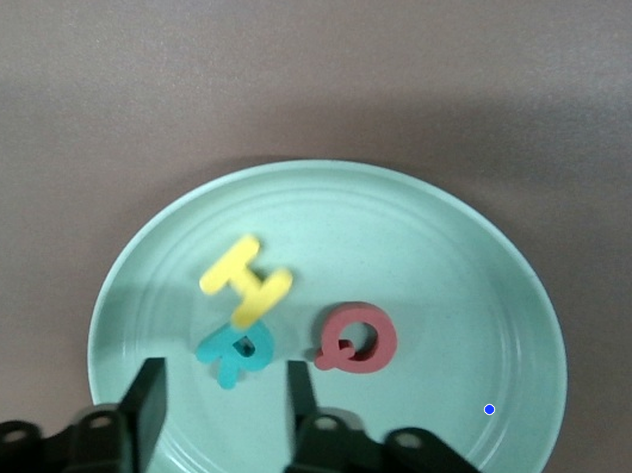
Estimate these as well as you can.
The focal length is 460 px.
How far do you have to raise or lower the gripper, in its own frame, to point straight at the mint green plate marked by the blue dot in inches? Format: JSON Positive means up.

{"up_in": -0.9}

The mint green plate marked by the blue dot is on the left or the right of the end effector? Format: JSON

{"estimate": "right"}

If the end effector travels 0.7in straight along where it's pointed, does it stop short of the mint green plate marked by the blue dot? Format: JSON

{"estimate": true}

